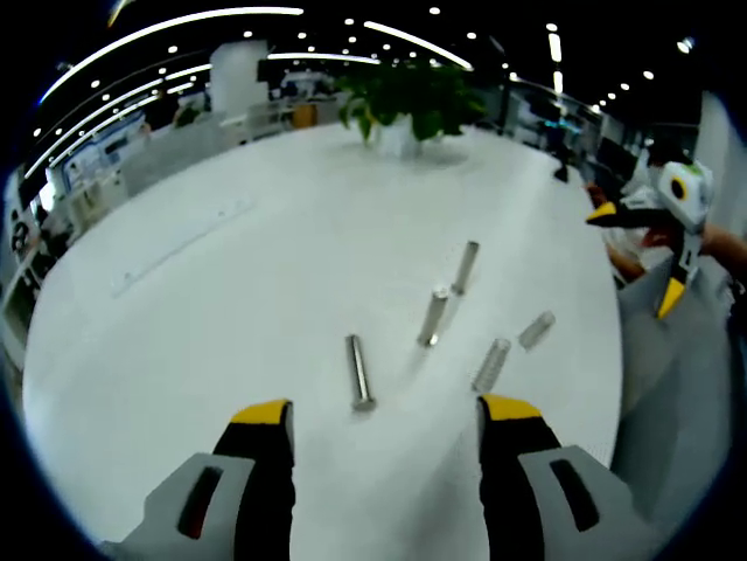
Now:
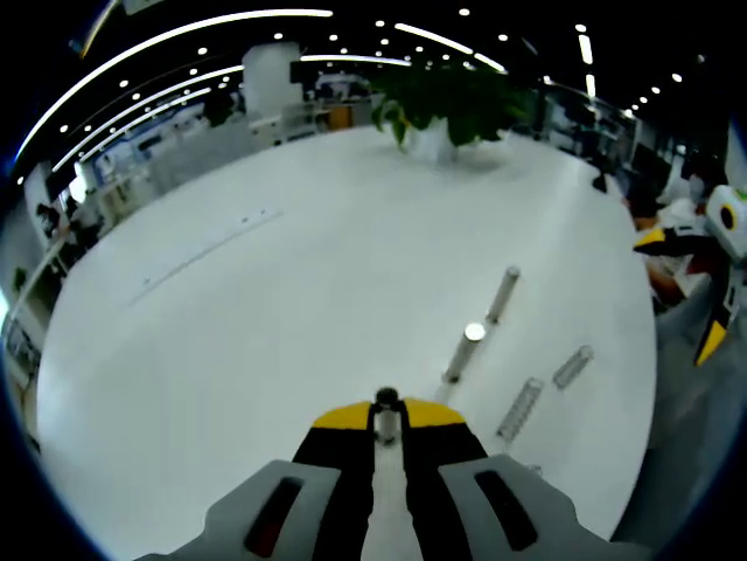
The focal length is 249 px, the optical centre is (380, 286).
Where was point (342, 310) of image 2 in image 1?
[320, 288]
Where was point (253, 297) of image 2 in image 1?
[234, 282]
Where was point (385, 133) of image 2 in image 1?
[351, 130]
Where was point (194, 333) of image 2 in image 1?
[178, 320]
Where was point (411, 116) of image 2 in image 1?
[377, 113]
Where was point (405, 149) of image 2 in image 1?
[370, 144]
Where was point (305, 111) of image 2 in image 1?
[270, 110]
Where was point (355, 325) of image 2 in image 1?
[333, 300]
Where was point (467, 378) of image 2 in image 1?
[439, 340]
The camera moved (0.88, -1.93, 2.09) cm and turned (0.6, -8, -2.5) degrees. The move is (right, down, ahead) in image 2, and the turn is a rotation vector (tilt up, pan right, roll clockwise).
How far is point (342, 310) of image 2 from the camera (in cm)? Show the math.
In image 1: (320, 288)
Lens distortion: small
Corrected for the turn = (320, 288) rotated by (-0.6, 8, 2.5) degrees = (356, 289)
Shift in y = 289 - 310 = -21 px
Pixels from centre = 289 - 286 = 3 px
Depth = (focal length * move down - pixels from centre * move ahead) / shift = (249 * (-1.93) - 3 * 2.09) / (-21) = (-480.57 - 6.27) / (-21) = -486.84 / (-21) = 23.2 cm
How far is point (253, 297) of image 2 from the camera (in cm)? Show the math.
In image 1: (234, 282)
Lens distortion: too large to triangulate
Depth ≈ 23.6 cm
